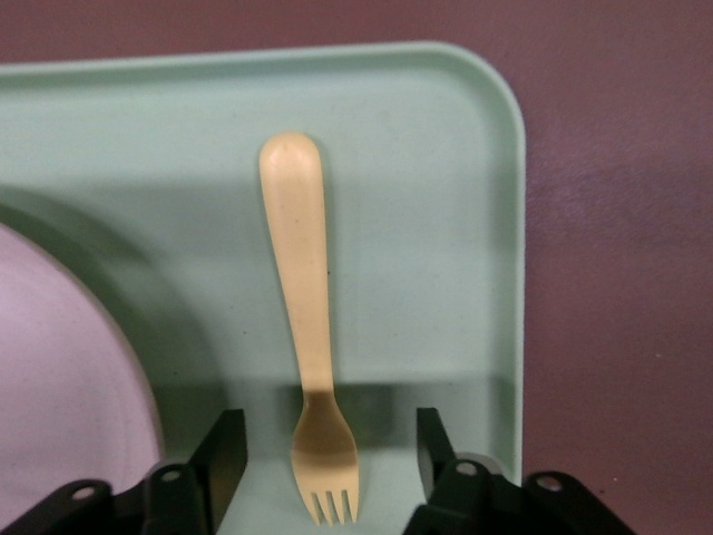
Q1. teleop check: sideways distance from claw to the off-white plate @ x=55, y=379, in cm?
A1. 10.9cm to the left, more or less.

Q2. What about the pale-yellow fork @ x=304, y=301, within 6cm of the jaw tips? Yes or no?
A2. Yes.

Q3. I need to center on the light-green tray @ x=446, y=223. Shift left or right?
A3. Right, judging by the image.

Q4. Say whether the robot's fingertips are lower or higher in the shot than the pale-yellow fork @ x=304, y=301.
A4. The robot's fingertips are lower in the shot.

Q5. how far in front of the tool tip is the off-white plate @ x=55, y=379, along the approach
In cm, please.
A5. 0.7cm more.

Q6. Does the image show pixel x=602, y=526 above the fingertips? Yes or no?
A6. No.

